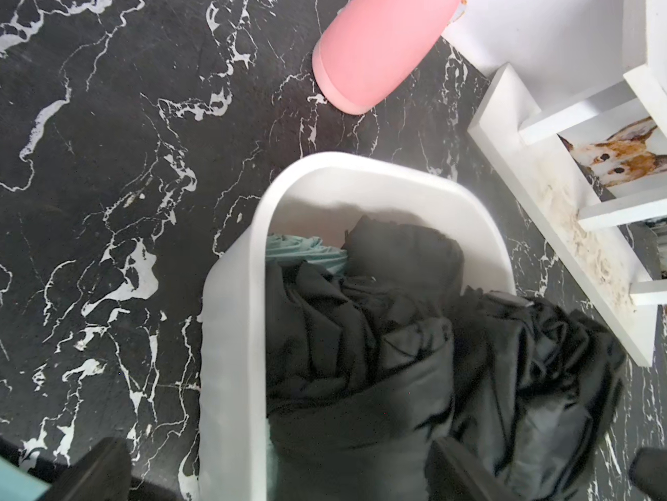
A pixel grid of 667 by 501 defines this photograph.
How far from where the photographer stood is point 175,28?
264mm

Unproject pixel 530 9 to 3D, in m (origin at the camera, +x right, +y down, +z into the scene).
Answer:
(0.234, -0.274, 0.470)

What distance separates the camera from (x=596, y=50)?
503mm

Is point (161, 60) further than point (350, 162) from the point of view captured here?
Yes

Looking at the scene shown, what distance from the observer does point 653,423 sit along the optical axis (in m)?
0.603

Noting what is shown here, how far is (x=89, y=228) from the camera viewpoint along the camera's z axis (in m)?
0.202

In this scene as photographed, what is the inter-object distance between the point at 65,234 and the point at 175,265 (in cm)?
6.9

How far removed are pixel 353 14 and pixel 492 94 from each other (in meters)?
0.272

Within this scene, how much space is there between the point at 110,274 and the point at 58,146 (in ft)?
0.280

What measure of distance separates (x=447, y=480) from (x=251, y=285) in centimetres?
7.8

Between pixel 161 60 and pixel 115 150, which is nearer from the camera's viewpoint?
pixel 115 150

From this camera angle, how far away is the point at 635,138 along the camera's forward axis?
0.622m

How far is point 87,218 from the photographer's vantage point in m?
0.203

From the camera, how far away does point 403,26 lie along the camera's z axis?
281 mm

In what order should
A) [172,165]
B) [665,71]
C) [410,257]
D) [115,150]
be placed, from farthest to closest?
[665,71] > [172,165] > [115,150] > [410,257]

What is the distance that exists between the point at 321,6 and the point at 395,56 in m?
0.126

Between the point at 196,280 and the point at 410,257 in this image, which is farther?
the point at 196,280

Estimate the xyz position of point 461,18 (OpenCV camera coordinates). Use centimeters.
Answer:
(16.1, -28.1, 48.7)

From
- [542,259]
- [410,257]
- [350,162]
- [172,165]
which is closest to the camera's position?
[350,162]

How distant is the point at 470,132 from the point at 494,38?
0.138 meters

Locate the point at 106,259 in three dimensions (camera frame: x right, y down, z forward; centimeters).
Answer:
(-14.8, 0.6, 20.4)

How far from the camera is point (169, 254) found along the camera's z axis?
229 millimetres

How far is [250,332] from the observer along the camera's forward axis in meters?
0.117
